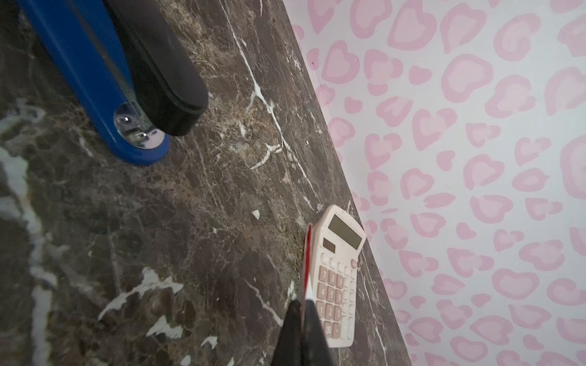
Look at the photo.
Which is closer to the camera if you compare the surface at <457, 328> and the surface at <23, 205>? -> the surface at <23, 205>
Estimate the distance between the camera and the surface at <186, 112>. -> about 119 millimetres
What's the depth to the surface at <451, 238>? -> about 474 millimetres
